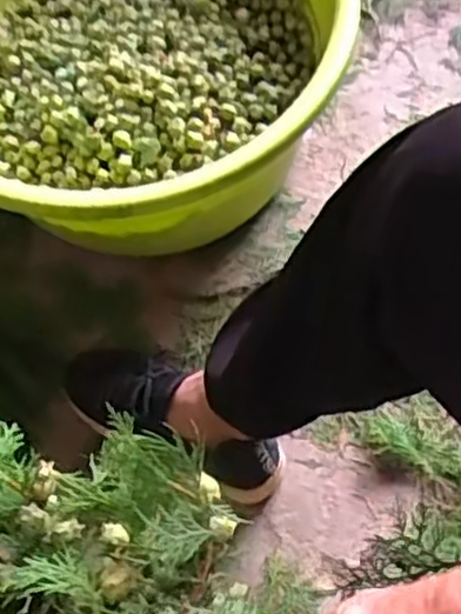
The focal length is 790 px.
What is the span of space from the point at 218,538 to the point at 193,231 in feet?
1.66

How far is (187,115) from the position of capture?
0.81 metres

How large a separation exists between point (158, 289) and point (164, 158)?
13.7 cm

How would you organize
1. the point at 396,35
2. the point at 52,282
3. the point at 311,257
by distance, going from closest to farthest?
1. the point at 311,257
2. the point at 52,282
3. the point at 396,35

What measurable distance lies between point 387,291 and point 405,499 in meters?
0.34

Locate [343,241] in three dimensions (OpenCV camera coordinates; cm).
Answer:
(6.7, -3.7, 46.5)

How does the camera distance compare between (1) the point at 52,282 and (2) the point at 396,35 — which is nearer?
(1) the point at 52,282

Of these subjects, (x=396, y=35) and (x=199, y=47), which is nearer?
(x=199, y=47)

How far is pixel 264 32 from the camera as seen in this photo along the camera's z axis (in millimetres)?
869

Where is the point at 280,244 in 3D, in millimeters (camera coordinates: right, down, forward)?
(56, -65, 867)

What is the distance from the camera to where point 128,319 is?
33.30 inches

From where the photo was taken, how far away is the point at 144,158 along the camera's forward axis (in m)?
0.80

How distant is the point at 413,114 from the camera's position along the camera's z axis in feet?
3.05

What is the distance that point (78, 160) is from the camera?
0.82 m

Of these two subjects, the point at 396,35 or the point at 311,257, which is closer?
the point at 311,257

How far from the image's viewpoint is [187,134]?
80.3 cm

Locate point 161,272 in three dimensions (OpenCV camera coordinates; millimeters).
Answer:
(-71, -34, 867)

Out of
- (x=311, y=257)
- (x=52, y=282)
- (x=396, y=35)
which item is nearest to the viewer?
(x=311, y=257)

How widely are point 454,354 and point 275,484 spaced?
1.099 ft

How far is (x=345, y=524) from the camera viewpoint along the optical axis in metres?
0.71

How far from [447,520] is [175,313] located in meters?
0.41

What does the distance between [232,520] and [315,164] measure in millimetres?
598

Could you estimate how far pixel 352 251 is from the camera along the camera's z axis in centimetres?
46.1
